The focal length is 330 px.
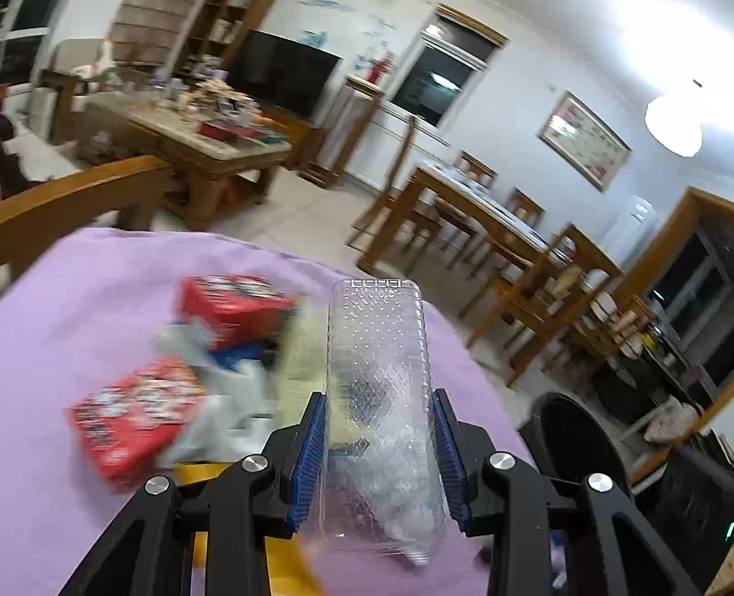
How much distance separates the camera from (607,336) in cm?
236.4

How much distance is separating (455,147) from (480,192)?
1.593 metres

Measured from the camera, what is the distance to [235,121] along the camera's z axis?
1652 millimetres

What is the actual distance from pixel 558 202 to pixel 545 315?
77.06 inches

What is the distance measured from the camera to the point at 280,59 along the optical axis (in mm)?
2688

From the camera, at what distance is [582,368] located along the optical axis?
274.1cm

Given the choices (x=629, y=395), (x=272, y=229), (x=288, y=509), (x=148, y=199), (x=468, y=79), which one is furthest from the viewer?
(x=468, y=79)

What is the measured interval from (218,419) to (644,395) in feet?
11.718

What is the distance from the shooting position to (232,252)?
34.9cm

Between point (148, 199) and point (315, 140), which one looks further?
point (315, 140)

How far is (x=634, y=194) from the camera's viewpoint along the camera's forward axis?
2.697 meters

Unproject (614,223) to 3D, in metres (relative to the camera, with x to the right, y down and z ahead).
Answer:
(2.731, -0.880, 2.908)

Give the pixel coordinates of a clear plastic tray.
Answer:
[376, 390]

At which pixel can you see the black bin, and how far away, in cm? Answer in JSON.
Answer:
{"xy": [576, 444], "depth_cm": 46.3}

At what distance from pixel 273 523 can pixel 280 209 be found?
2.355 m

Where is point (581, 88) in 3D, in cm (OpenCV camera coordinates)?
(220.3, -226.1, 244.1)

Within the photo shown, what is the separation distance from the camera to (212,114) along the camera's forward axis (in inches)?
64.10

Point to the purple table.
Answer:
[62,293]

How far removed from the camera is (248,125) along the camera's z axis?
5.503ft

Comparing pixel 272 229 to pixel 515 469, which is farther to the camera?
pixel 272 229
